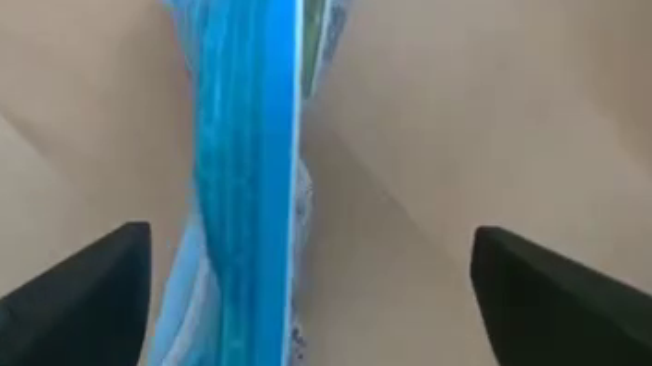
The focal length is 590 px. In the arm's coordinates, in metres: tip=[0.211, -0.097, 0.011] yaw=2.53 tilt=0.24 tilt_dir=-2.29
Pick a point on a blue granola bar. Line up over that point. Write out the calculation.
Blue granola bar: at (229, 204)
Where the gripper would land: (301, 230)
Error right in the picture ≈ -0.015 m
Error up in the picture ≈ 0.013 m
Picture right, in the arm's axes = (cos(yaw), sin(yaw)) = (cos(2.53), sin(2.53)) = (-0.819, 0.574)
Picture up, in the arm's axes = (-sin(yaw), cos(yaw)) = (-0.574, -0.819)
Move = error right × picture right + error up × picture up = -0.015 × (-0.819, 0.574) + 0.013 × (-0.574, -0.819) = (0.005, -0.019) m
New position = tip + move = (0.211, -0.097) + (0.005, -0.019) = (0.216, -0.116) m
Distance to move = √(0.005² + (-0.019)²) = 0.01965 m
Already lined up (within 0.02 m)? 0.01965 < 0.02, so yes
